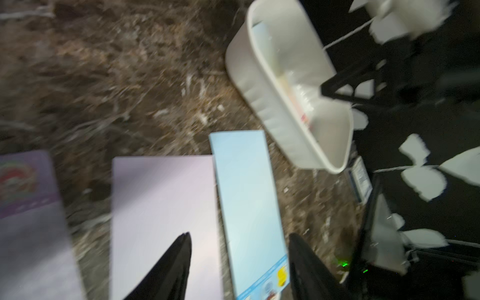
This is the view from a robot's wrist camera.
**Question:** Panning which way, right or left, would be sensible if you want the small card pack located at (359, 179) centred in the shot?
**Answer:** Right

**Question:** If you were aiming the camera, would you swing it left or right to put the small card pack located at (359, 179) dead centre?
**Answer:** Right

